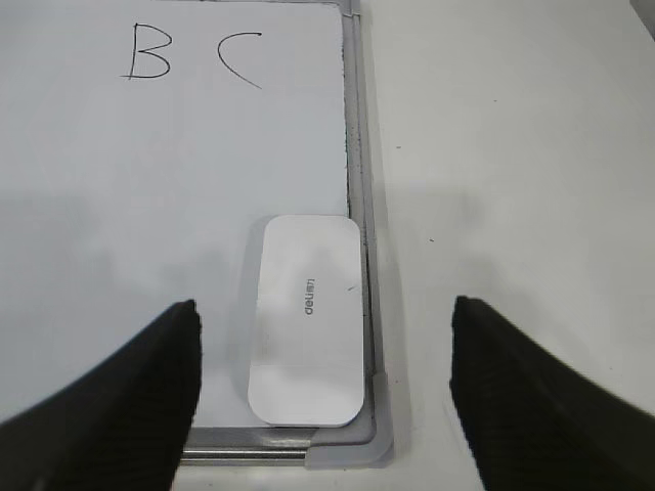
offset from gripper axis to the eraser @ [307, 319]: 8 mm to the left, 92 mm down.
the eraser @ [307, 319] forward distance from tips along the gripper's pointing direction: 137 mm.
